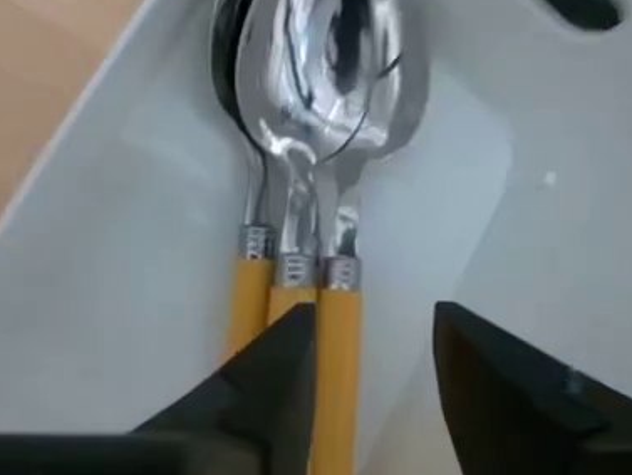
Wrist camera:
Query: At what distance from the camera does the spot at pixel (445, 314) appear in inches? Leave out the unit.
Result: 3.9
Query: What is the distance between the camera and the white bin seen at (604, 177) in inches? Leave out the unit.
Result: 6.1
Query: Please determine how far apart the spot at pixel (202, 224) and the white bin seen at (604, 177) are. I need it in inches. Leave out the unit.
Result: 4.7
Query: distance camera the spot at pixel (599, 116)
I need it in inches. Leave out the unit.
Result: 6.1
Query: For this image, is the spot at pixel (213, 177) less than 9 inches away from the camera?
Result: yes
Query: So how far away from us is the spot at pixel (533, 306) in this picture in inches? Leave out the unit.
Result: 6.4
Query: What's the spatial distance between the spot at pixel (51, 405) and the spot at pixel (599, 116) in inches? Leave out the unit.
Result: 6.9
